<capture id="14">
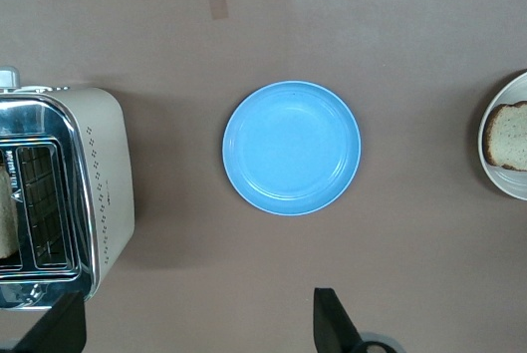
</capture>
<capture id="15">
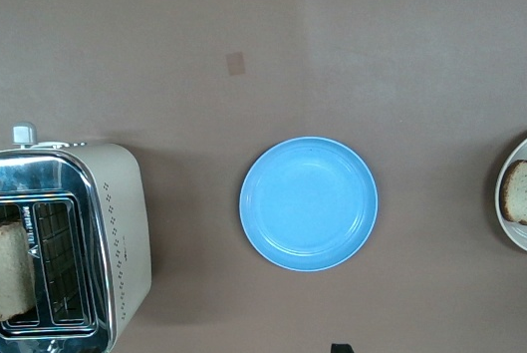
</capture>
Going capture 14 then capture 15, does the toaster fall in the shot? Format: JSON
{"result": "yes"}
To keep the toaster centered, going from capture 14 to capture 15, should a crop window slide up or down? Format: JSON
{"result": "down"}
